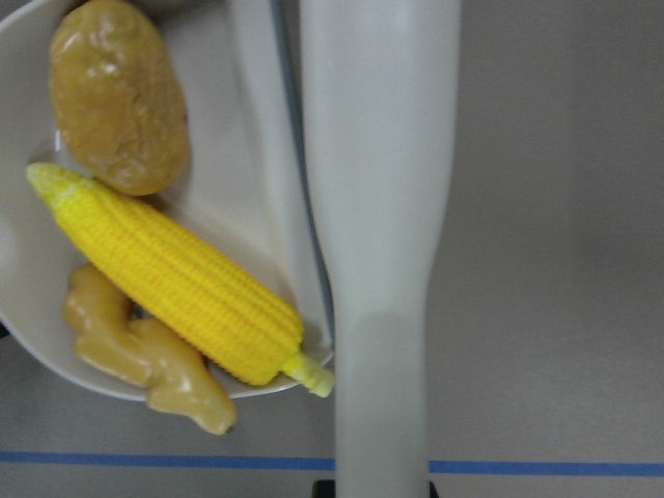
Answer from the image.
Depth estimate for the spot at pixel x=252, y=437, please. 338 millimeters
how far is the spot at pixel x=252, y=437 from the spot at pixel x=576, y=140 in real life 278 millimeters
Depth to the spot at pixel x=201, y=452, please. 350 millimeters
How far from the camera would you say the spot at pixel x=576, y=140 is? 246 millimeters
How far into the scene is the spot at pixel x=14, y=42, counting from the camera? 238 millimeters
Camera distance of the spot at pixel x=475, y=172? 259 millimeters
